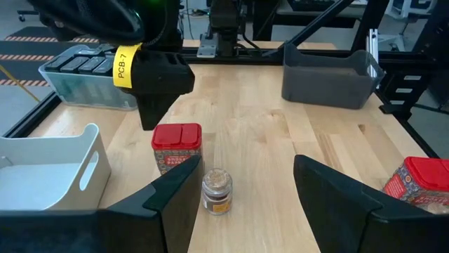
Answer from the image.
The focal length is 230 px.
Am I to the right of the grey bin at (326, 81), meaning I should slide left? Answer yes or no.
no
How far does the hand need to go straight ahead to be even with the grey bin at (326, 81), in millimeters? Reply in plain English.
The forward distance from the fingertips along the gripper's pointing direction to the grey bin at (326, 81) is 368 mm.
